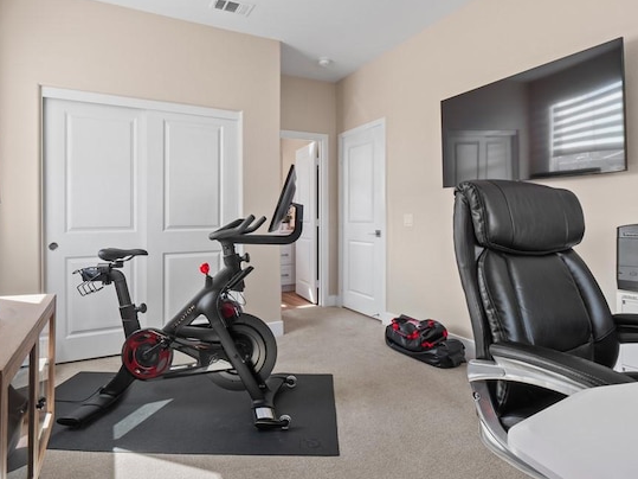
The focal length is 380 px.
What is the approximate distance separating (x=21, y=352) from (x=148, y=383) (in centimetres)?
173

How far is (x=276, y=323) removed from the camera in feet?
12.0

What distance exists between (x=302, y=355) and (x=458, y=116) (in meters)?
2.30

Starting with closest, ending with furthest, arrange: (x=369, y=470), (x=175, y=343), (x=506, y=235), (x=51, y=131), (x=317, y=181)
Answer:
(x=506, y=235) → (x=369, y=470) → (x=175, y=343) → (x=51, y=131) → (x=317, y=181)

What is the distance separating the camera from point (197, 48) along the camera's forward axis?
3.26 m

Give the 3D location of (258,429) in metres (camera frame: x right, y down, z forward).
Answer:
(-0.32, 0.98, 2.01)

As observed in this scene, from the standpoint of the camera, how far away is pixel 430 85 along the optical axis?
341 centimetres

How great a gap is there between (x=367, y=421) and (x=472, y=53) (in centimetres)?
280

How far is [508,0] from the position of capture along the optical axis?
274 centimetres

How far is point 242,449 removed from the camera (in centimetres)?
185

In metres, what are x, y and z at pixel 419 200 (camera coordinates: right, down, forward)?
(0.94, -0.37, 3.59)

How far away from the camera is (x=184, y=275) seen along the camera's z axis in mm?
3313

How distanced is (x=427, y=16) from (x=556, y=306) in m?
2.83

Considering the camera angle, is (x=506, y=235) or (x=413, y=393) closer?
(x=506, y=235)

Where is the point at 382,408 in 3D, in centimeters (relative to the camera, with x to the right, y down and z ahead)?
(37, 98, 227)

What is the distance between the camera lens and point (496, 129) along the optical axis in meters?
2.77

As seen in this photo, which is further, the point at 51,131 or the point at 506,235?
the point at 51,131

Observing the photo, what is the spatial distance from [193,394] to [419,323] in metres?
1.85

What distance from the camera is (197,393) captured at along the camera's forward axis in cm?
244

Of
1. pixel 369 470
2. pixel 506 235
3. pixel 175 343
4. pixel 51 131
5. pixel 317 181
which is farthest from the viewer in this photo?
pixel 317 181

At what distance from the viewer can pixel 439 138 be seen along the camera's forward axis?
334cm

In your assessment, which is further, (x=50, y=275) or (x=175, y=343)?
(x=50, y=275)

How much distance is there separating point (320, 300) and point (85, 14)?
3.71 metres
